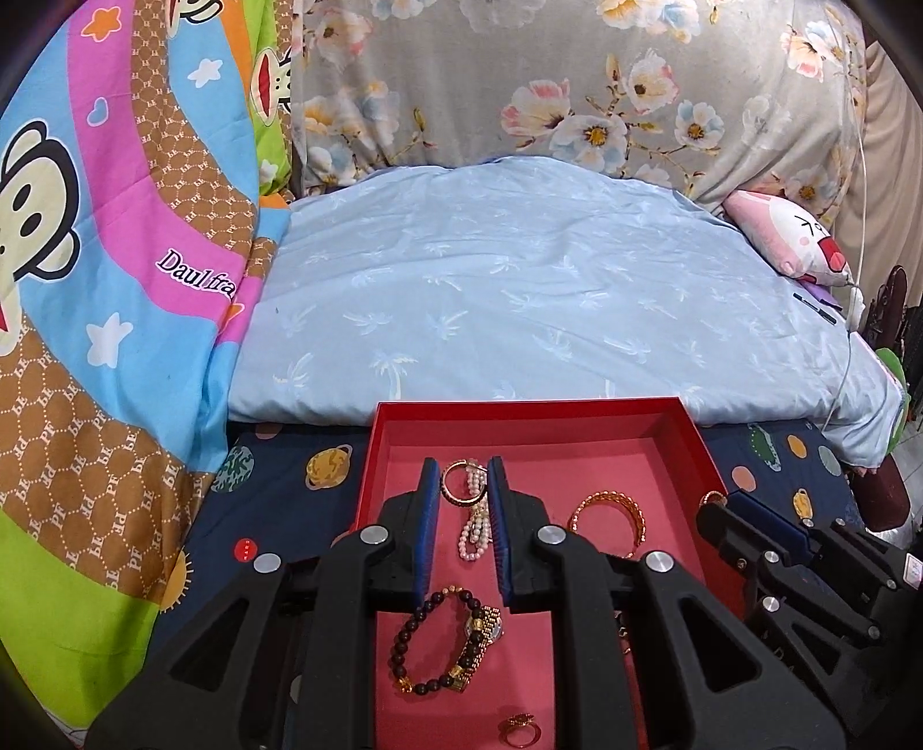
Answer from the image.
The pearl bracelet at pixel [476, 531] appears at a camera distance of twenty-two centimetres.
